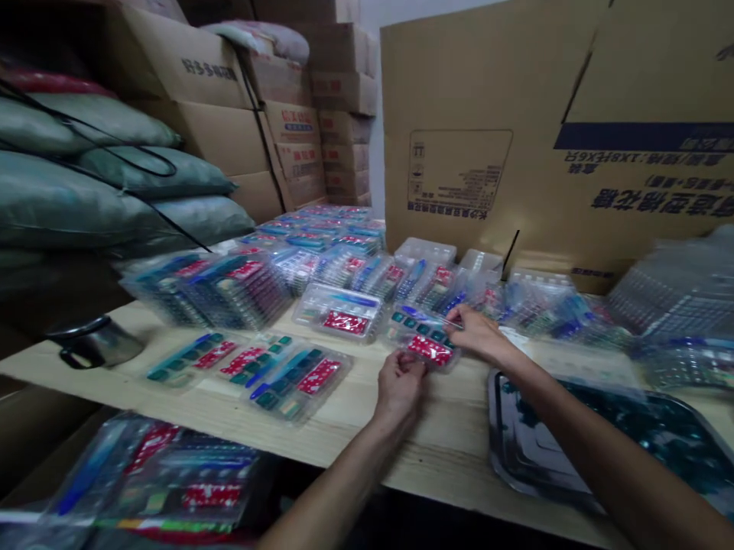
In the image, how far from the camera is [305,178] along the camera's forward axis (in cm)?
181.4

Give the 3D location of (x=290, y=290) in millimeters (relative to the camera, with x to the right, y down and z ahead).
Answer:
(-195, 56, 678)

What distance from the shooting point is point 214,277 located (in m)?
0.521

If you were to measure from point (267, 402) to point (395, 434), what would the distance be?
219mm

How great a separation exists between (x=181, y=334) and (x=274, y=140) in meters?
1.441

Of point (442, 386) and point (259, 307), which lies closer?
point (442, 386)

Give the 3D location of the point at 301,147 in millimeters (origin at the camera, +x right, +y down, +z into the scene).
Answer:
(-400, -1071, 1636)

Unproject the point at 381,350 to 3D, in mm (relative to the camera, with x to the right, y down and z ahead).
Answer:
(33, 205, 498)

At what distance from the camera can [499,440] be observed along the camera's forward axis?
0.313 metres

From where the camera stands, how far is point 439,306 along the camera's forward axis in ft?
1.683

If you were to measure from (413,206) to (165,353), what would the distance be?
29.18 inches

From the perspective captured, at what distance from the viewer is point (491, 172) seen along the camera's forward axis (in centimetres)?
53.9

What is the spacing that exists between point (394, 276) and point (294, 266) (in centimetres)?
27.3

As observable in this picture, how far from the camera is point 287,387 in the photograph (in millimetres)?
417

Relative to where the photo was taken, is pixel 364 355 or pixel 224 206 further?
pixel 224 206

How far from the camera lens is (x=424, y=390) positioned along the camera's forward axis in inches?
16.12

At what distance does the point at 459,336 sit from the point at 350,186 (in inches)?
82.42

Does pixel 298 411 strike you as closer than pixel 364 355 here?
Yes

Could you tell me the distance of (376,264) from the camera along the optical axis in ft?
2.061

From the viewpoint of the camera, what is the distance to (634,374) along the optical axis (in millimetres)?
359

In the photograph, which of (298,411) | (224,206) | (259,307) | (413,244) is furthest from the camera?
(224,206)

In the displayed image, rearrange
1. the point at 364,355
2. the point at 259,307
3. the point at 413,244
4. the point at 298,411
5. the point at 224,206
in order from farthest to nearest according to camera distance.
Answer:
1. the point at 224,206
2. the point at 413,244
3. the point at 259,307
4. the point at 364,355
5. the point at 298,411

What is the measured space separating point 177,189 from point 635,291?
4.654 ft
